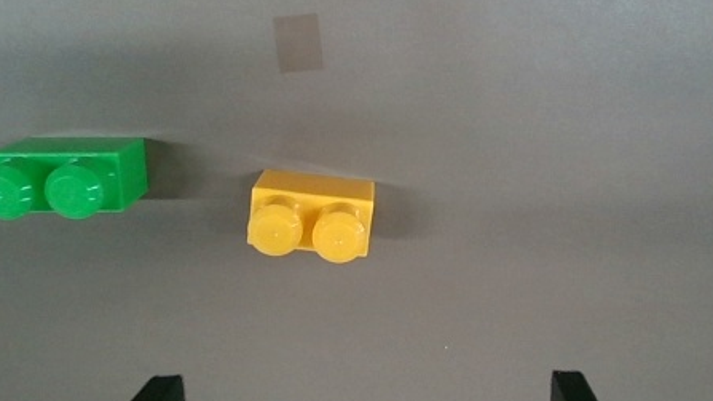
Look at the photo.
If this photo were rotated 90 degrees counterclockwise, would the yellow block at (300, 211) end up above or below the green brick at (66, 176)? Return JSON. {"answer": "above"}
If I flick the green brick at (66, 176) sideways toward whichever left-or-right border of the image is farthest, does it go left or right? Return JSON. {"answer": "right"}
